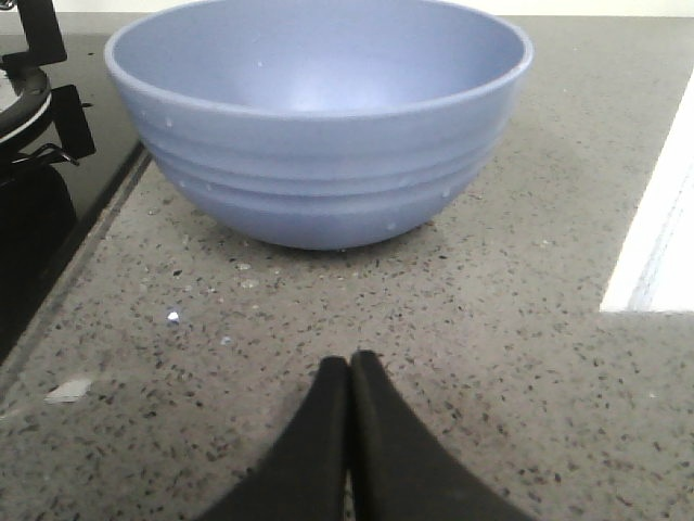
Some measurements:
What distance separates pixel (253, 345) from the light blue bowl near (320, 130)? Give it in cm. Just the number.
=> 7.4
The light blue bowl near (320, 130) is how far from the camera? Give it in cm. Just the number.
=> 13.9
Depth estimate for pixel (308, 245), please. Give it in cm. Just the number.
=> 18.6
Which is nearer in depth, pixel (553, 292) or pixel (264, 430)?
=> pixel (264, 430)
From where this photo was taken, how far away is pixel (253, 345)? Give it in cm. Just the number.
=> 17.2
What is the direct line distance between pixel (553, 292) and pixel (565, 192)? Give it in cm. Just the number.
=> 7.9
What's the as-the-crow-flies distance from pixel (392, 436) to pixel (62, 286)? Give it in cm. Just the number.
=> 15.8
